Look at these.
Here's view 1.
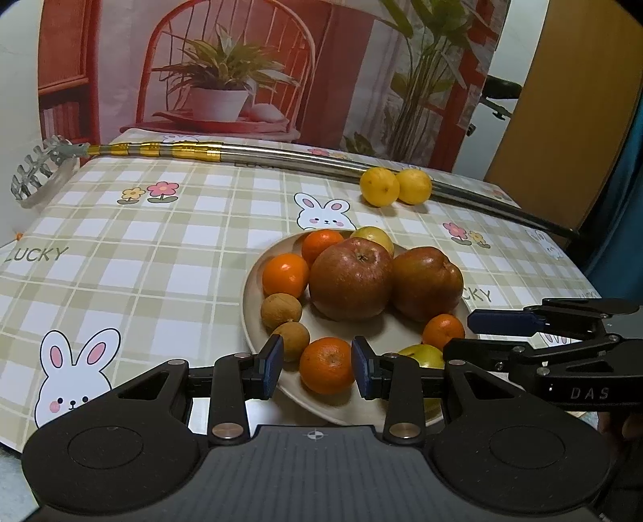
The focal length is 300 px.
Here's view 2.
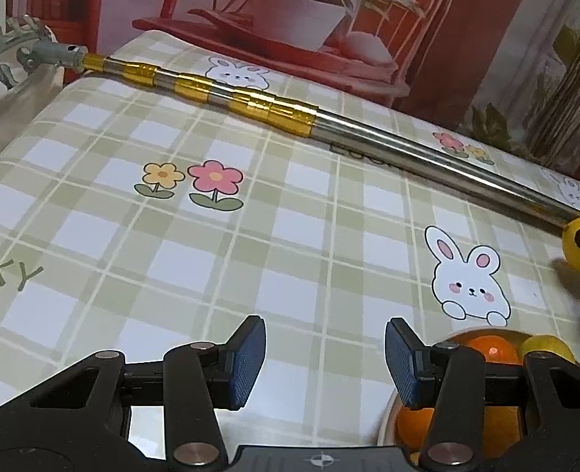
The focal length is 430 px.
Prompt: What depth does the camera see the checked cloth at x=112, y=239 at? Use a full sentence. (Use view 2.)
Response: The camera sees the checked cloth at x=112, y=239 at a depth of 24.6 centimeters.

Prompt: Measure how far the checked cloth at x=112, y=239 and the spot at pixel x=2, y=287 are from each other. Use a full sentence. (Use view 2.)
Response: The vector from the checked cloth at x=112, y=239 to the spot at pixel x=2, y=287 has a length of 7.6 centimeters.

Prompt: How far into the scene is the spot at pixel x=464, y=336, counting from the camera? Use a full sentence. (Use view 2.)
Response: As far as I can tell, the spot at pixel x=464, y=336 is 22.8 centimeters from the camera.

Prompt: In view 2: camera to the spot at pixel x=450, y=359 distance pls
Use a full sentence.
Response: The spot at pixel x=450, y=359 lies at roughly 9.3 centimeters from the camera.

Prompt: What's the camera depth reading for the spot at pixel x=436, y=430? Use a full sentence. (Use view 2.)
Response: The picture puts the spot at pixel x=436, y=430 at a depth of 6.5 centimeters.

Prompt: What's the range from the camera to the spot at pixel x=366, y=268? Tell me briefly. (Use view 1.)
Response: The depth of the spot at pixel x=366, y=268 is 19.8 centimeters.

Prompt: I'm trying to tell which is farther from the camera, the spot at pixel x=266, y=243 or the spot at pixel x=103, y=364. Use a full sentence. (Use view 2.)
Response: Seen from the camera, of the spot at pixel x=266, y=243 and the spot at pixel x=103, y=364 the further one is the spot at pixel x=266, y=243.

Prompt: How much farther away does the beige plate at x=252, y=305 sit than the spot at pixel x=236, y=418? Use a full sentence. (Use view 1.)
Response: The beige plate at x=252, y=305 sits deeper in the scene than the spot at pixel x=236, y=418, by 13.8 centimeters.

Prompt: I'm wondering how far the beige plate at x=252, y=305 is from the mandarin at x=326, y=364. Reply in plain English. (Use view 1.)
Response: Straight-line distance, the mandarin at x=326, y=364 to the beige plate at x=252, y=305: 7.1 centimeters.

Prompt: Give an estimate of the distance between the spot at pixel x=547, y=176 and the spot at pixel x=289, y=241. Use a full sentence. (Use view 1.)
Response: The spot at pixel x=547, y=176 and the spot at pixel x=289, y=241 sit about 72.9 centimeters from each other.

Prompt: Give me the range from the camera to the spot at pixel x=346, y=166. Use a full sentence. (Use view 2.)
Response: The estimated depth of the spot at pixel x=346, y=166 from the camera is 36.9 centimeters.

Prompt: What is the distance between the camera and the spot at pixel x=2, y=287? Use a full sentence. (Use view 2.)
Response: From the lens, the spot at pixel x=2, y=287 is about 19.8 centimeters away.

